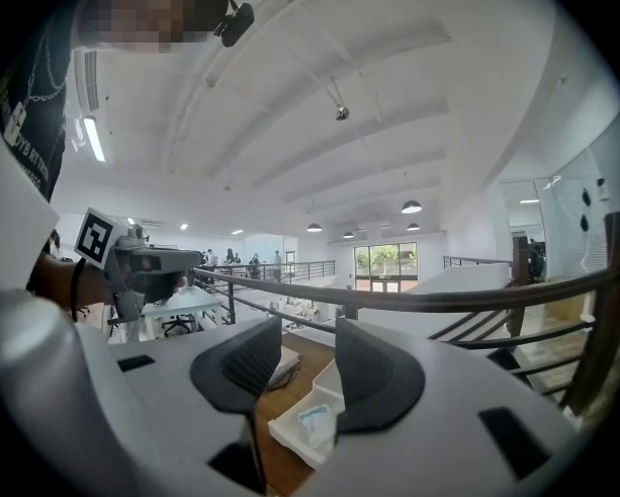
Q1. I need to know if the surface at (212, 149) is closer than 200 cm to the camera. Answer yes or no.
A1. No

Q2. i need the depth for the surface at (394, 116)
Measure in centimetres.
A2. About 227.7 cm.

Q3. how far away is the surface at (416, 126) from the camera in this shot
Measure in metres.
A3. 2.318 m or so.

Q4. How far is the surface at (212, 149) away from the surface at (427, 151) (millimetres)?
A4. Roughly 5484 mm.

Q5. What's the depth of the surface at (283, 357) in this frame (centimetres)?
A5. Maybe 60.2 cm.

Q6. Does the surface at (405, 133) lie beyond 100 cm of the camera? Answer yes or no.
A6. Yes

